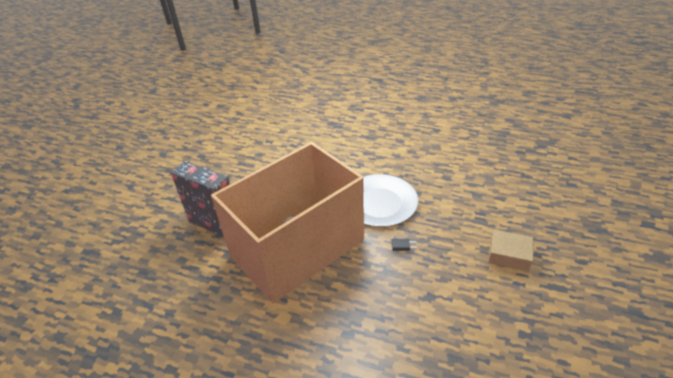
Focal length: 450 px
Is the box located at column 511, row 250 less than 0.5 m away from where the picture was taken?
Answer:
no
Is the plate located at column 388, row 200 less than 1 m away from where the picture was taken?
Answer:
no
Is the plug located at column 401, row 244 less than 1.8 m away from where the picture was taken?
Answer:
yes
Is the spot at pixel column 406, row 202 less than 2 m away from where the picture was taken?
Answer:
yes
